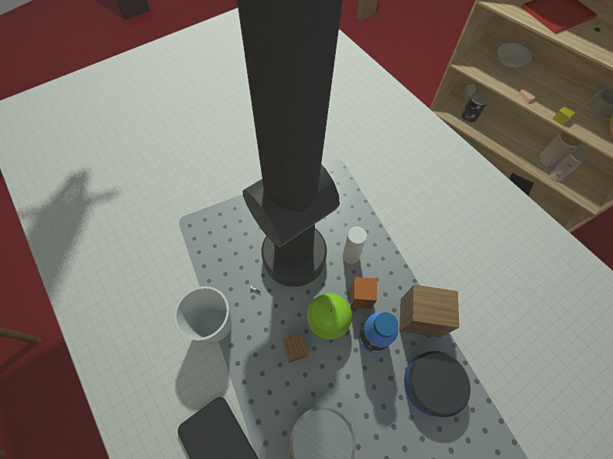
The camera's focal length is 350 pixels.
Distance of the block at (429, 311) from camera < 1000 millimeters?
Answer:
yep
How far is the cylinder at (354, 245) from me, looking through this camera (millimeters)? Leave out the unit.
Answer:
534
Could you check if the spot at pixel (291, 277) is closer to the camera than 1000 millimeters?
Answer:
yep
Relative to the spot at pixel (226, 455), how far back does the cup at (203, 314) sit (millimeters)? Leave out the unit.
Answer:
84
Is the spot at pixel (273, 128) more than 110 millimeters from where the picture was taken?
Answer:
yep
